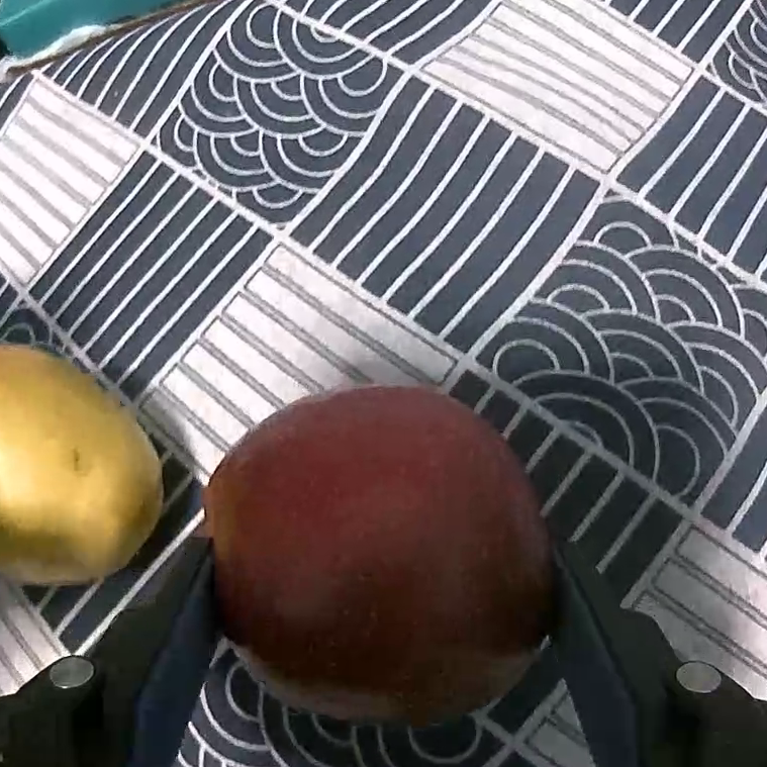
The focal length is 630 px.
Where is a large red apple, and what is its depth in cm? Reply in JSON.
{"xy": [374, 520], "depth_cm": 9.8}
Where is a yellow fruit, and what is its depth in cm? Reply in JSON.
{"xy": [60, 498], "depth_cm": 13.1}
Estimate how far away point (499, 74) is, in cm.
18.5
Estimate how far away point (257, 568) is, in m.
0.102
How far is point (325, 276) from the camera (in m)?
0.189
